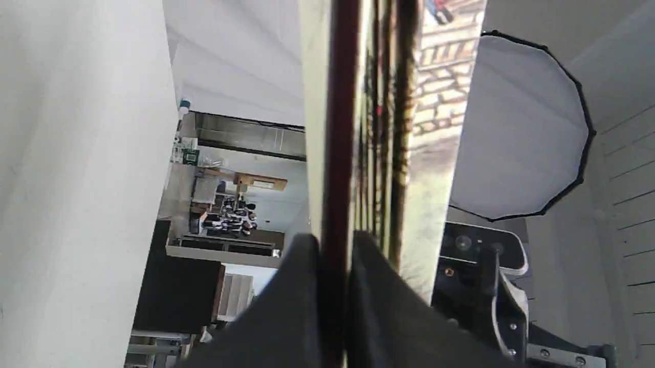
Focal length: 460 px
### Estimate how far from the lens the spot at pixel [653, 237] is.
About 3.2 m.

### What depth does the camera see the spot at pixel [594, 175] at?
About 3.6 m.

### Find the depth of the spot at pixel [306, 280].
About 0.1 m.

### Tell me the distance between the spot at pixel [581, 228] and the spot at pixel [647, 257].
About 0.5 m.

